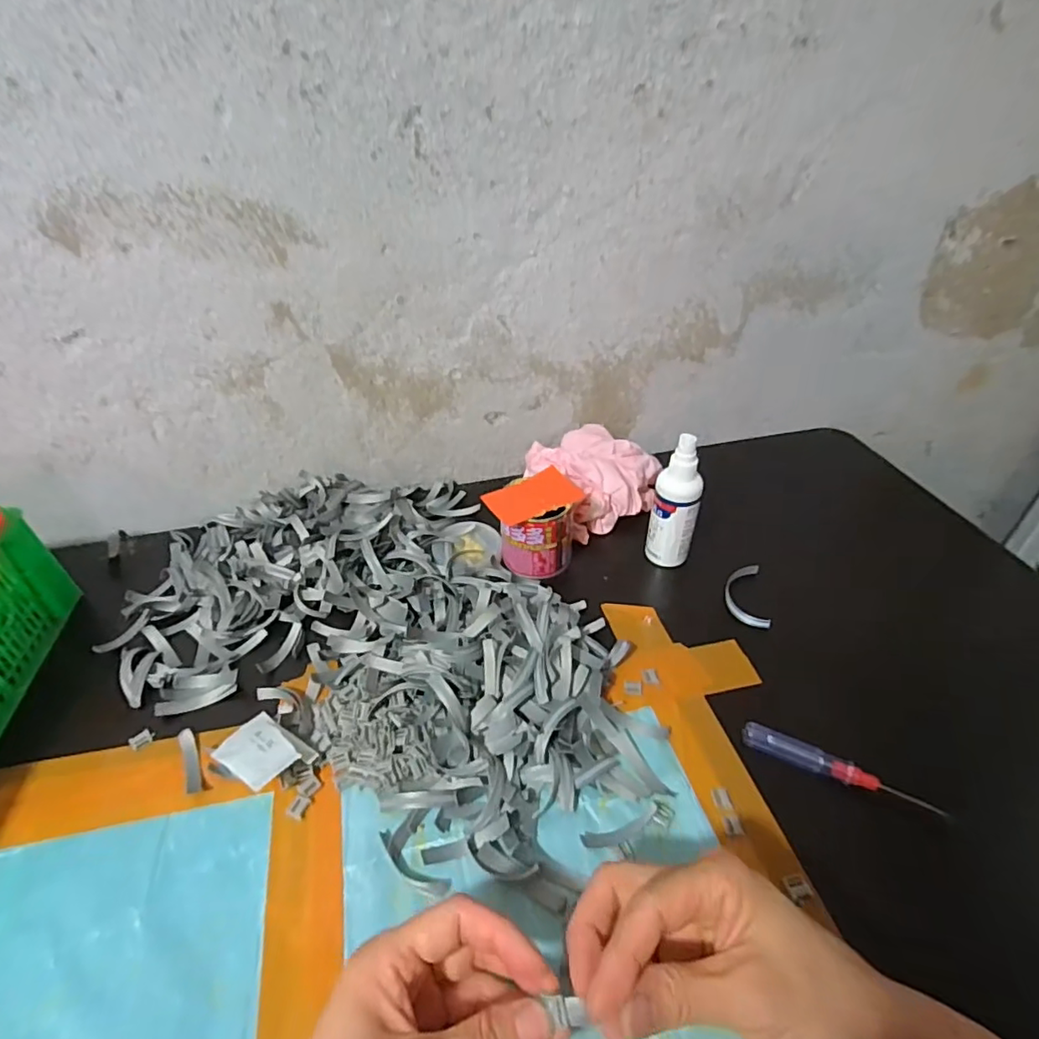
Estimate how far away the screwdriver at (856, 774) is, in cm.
37.2
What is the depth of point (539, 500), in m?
0.50
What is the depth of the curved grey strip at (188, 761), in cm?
38.6
